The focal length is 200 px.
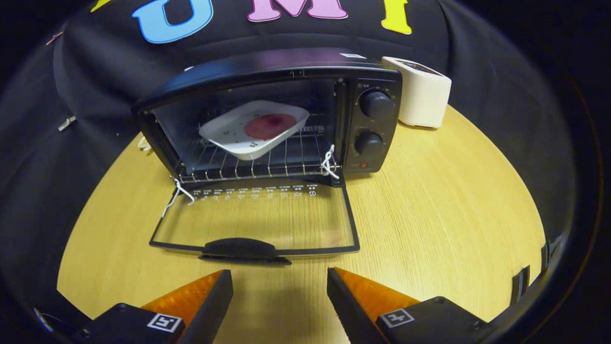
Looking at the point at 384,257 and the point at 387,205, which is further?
the point at 387,205

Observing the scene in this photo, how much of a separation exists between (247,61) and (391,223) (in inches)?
12.92

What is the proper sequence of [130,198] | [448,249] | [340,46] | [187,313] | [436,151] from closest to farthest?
[187,313]
[448,249]
[130,198]
[436,151]
[340,46]

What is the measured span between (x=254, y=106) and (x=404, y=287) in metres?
0.419

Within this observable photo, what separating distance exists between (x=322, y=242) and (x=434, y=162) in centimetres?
30.5

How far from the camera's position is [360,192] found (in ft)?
1.027

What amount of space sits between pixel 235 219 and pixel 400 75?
12.07 inches

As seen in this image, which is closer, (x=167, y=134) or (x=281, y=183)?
(x=167, y=134)

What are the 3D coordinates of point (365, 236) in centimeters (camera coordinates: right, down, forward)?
(8.2, 9.6, 25.2)

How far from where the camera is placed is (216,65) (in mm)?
255

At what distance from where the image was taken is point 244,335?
14.7 cm

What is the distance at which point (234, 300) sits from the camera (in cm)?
18.5

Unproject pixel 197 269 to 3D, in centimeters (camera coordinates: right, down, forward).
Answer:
(-13.8, 14.4, 21.0)

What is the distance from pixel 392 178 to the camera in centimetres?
33.4

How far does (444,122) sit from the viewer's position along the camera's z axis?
19.74 inches

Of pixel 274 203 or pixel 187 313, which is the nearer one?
pixel 187 313

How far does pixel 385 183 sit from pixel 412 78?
0.946ft

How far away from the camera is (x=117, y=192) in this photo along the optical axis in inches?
12.43

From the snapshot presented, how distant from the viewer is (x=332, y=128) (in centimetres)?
25.6

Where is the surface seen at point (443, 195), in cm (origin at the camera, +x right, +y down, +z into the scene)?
(24.5, 3.9, 29.6)

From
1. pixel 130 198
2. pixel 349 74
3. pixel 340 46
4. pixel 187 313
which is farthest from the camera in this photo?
pixel 340 46

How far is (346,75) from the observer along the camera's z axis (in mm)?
191

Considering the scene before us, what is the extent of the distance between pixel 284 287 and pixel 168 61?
0.858 meters
